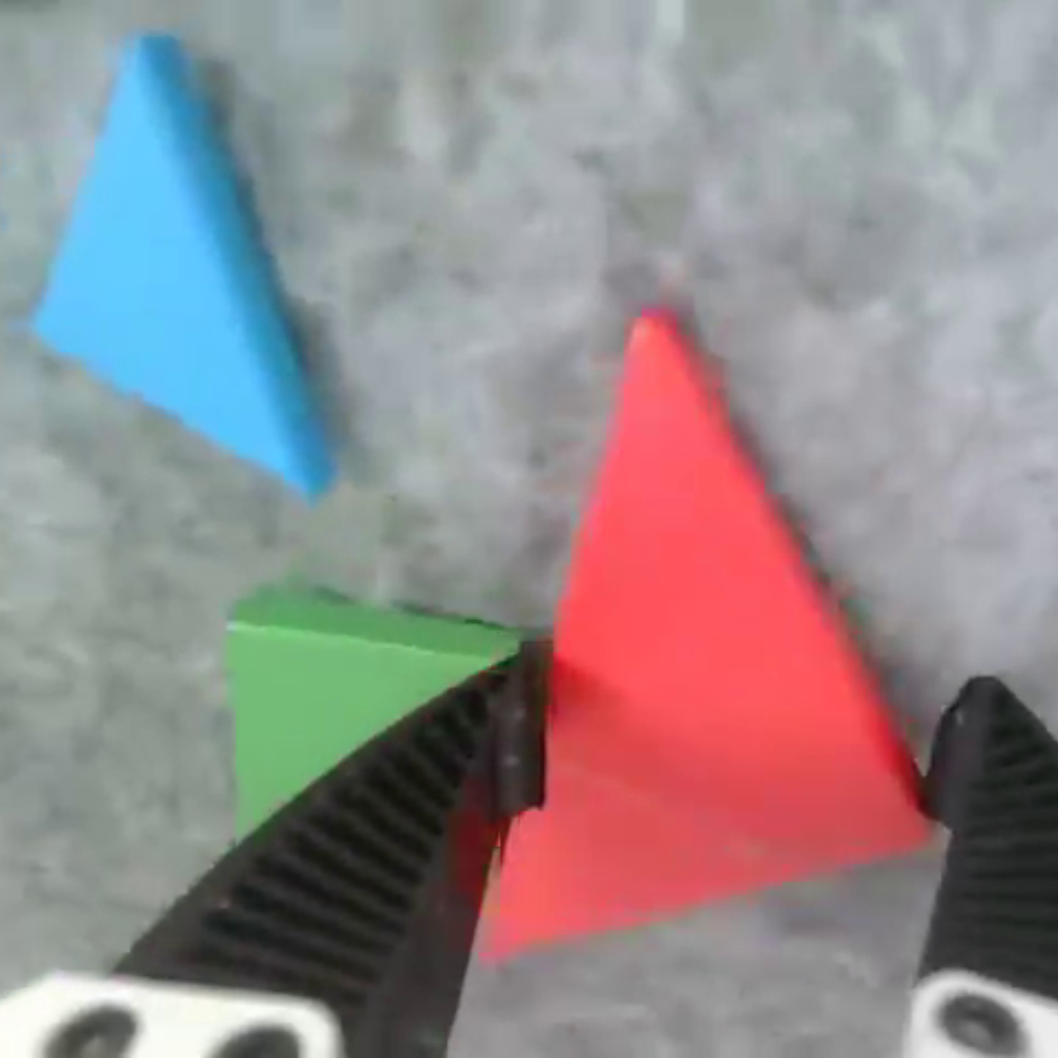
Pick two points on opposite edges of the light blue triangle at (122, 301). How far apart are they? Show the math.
Real size ≈ 2.7 cm
Edges: (35, 331), (267, 252)
Size in pixels = sqrt((267 - 35)^2 + (331 - 252)^2) = 245 px
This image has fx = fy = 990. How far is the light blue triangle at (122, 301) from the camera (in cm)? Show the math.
Distance from the camera = focal length * real size / size in pixels = 990 * 2.7 / 245 = 10.9 cm
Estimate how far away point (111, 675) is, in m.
0.140
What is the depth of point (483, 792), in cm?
10.8
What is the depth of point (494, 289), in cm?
11.0
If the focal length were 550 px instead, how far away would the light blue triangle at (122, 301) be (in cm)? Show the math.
Distance from the camera = focal length * real size / size in pixels = 550 * 2.7 / 245 = 6.1 cm
